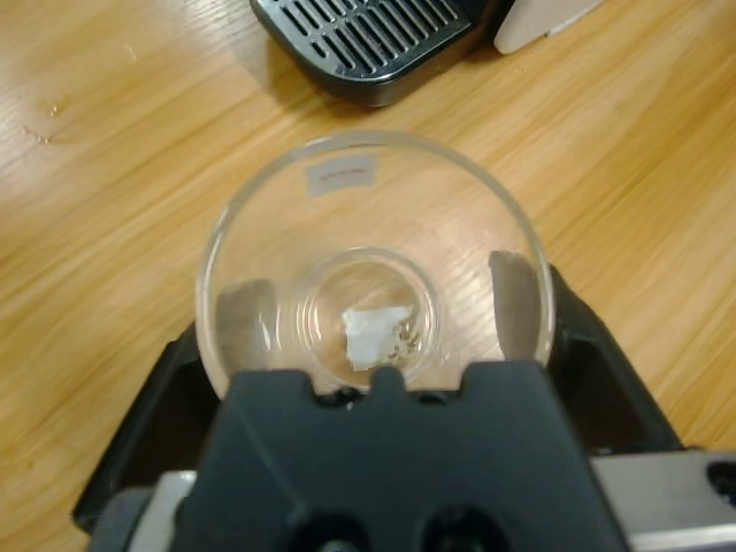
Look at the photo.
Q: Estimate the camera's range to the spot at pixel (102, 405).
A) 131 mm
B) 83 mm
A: A
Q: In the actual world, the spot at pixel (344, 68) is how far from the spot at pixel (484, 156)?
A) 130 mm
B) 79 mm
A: B
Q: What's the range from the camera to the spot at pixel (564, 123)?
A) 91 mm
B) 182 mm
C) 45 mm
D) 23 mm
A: B
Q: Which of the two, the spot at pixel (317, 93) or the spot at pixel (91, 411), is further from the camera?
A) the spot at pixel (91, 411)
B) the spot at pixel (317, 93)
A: B
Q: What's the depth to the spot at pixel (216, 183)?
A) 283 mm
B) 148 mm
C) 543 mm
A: B
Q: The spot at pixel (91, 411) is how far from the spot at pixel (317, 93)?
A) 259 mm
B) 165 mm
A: B
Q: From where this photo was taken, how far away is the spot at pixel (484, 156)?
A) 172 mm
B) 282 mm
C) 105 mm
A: A
